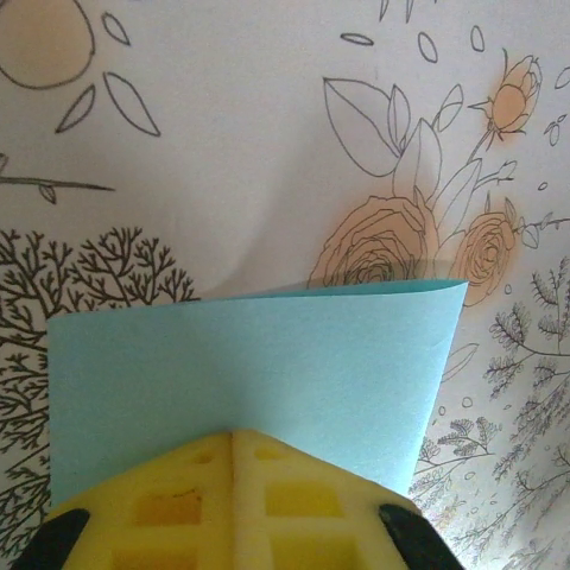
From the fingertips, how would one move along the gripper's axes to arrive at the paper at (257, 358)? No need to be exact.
right 4 mm / up 21 mm / forward 4 mm
